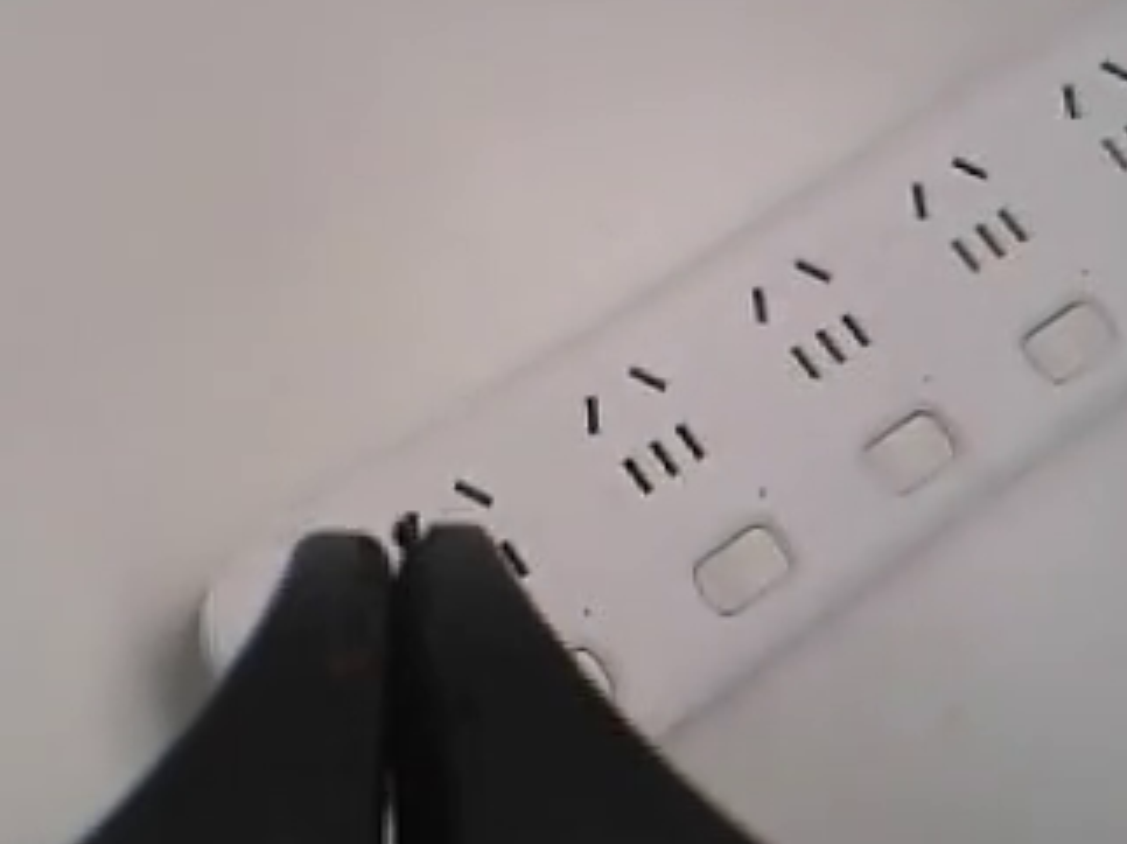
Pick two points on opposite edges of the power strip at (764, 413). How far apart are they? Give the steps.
Physical size ≈ 6.9 cm
Endpoints: (679, 277), (868, 580)
Apparent size = √((868 - 679)² + (580 - 277)²) = 357 px
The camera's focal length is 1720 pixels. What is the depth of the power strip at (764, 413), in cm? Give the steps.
Depth = focal length × physical size / apparent size = 1720 × 6.9 / 357 = 33.2 cm
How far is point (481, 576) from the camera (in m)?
0.108
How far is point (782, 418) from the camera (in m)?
0.340
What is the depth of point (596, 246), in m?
0.376
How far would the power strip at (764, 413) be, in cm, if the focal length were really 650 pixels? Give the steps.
Depth = focal length × physical size / apparent size = 650 × 6.9 / 357 = 12.6 cm
